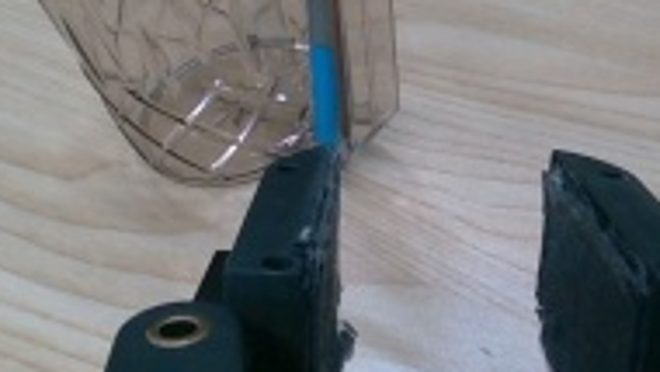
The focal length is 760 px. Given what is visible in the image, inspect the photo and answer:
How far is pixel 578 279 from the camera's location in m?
0.089

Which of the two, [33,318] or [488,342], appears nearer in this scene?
[488,342]

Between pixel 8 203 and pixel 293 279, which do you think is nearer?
pixel 293 279

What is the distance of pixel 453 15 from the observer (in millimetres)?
260

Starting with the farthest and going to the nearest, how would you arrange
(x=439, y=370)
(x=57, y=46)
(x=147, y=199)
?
(x=57, y=46), (x=147, y=199), (x=439, y=370)

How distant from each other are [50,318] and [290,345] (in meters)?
0.150

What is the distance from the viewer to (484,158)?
21.3cm

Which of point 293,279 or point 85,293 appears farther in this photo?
point 85,293

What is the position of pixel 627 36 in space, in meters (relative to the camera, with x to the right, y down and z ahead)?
(0.096, -0.048, 0.236)

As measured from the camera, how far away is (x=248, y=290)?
0.248ft

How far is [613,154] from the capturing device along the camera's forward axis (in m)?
0.205

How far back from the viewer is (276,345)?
0.252 ft

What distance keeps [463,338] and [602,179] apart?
93 mm

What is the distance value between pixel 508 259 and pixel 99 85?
0.392 feet

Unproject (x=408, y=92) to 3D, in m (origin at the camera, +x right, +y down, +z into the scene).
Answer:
(0.025, -0.030, 0.238)

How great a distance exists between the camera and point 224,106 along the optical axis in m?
0.208

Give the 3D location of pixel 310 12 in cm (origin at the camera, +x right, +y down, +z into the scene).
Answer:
(-0.4, -4.0, 17.3)

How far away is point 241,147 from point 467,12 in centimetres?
9.7

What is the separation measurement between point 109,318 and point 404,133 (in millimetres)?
98

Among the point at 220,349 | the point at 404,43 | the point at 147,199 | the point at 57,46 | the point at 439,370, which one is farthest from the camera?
the point at 57,46

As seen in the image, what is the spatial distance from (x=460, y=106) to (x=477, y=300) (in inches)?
2.76

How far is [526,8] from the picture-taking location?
25.5 centimetres

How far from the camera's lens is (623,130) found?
0.210m
